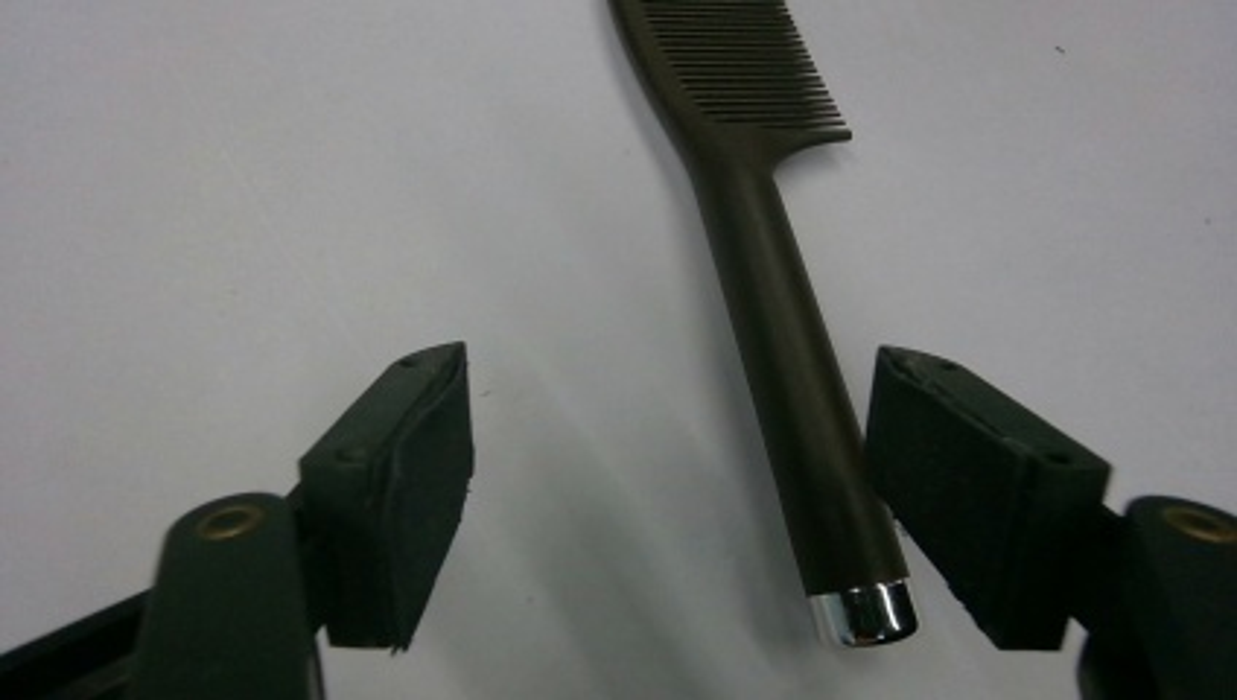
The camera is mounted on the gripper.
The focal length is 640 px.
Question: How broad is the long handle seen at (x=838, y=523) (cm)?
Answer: 1.7 cm.

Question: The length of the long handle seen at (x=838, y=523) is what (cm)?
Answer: 10.3 cm.

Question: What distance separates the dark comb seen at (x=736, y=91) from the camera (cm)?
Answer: 16.2 cm.

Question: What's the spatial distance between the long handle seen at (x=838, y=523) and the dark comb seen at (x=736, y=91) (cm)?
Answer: 11.0 cm.

